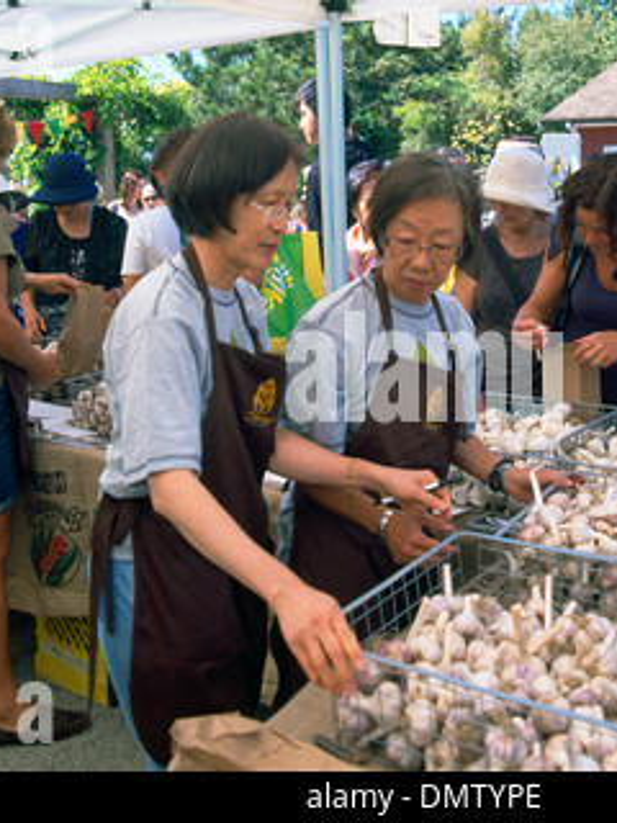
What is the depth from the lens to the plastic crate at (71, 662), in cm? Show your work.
Edge pixels: (82, 617), (82, 699)
Real size across the line of sight ~ 27.3 cm
Apparent size = 699 - 617 = 82 px
Focal length ~ 920 px
Depth = focal length * real size / apparent size = 920 * 27.3 / 82 = 306.3 cm
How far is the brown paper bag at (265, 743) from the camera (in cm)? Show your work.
Edge pixels: (168, 768), (364, 769)
Real size across the line of sight ~ 24.0 cm
Apparent size = sqrt((364 - 168)**2 + (769 - 768)**2) = 196 px
Depth = focal length * real size / apparent size = 920 * 24.0 / 196 = 112.7 cm
